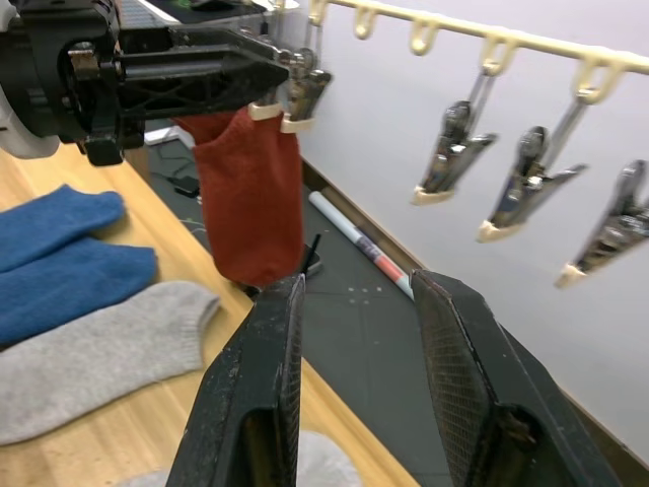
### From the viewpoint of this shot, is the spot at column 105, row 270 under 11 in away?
no

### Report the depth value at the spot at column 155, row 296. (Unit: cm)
About 36.3 cm from the camera.

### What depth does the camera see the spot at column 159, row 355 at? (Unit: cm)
Roughly 32.4 cm from the viewpoint.

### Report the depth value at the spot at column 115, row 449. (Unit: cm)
Somewhere near 27.1 cm.

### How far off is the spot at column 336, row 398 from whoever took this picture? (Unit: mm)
It's about 323 mm away.

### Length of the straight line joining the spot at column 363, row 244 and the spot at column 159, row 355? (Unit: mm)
I'd say 983 mm.

